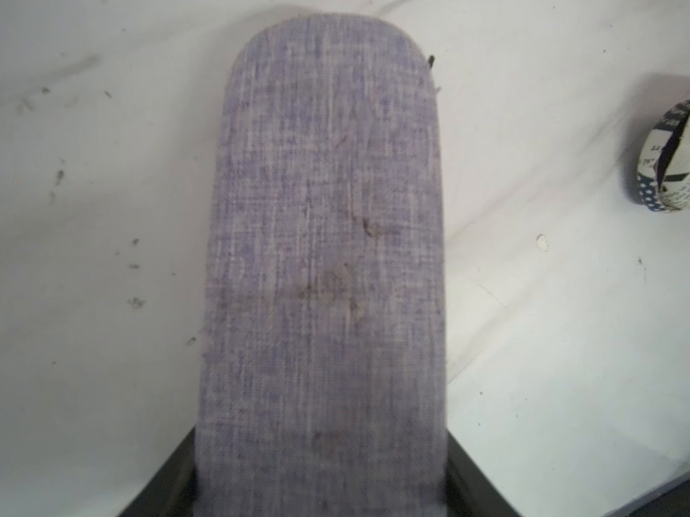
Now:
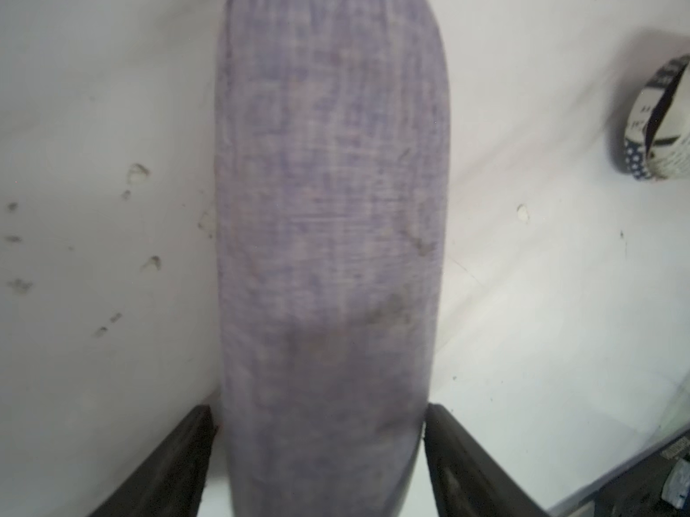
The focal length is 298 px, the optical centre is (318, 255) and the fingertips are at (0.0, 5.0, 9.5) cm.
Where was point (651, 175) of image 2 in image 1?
[665, 207]
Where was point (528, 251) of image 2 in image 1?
[549, 277]
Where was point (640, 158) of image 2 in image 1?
[653, 192]
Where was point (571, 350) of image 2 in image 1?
[594, 371]
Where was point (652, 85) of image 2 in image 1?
[661, 127]
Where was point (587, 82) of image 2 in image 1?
[599, 123]
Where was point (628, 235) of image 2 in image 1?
[646, 261]
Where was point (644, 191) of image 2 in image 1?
[660, 220]
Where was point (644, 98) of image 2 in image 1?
[653, 138]
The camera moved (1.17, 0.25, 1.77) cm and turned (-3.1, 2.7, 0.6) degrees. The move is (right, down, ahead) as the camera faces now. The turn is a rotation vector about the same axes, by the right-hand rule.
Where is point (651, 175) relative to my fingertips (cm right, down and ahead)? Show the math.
Match in image 1: (665, 207)
Lens distortion: small
Corrected for the turn = (665, 207) rotated by (3.1, -2.7, -0.6) degrees = (636, 190)
Shift in x = 636 - 651 = -15 px
Pixels from centre = 636 - 318 = 318 px
Depth = (focal length * move right - pixels from centre * move ahead) / shift = (298 * 1.17 - 318 * 1.77) / (-15) = (348.66 - 562.86) / (-15) = -214.2 / (-15) = 14.3 cm
Right of the camera: about 16.1 cm
Down from the camera: about -3.6 cm
From the fingertips = (right, down, depth) - fingertips = (16.1, -3.6, 14.3) - (0.0, 5.0, 9.5) = (16.1, -8.6, 4.8) cm
Would closing now pinch that exact spot? no
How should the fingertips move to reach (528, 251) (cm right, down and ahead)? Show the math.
Match in image 1: (549, 277)
Lens distortion: small
Corrected for the turn = (549, 277) rotated by (3.1, -2.7, -0.6) degrees = (527, 258)
Shift in y = 258 - 251 = 7 px, too small to triangulate
Estimated depth: about 14.3 cm
Right of the camera = (x - centre x) * depth / focal length = (528 - 318) * 14.3 / 298 = 10.1 cm
Down from the camera = (y - centre y) * depth / focal length = (251 - 255) * 14.3 / 298 = -0.2 cm
From the fingertips = (right, down, depth) - fingertips = (10.1, -0.2, 14.3) - (0.0, 5.0, 9.5) = (10.1, -5.2, 4.8) cm
Would closing now pinch that exact spot? no
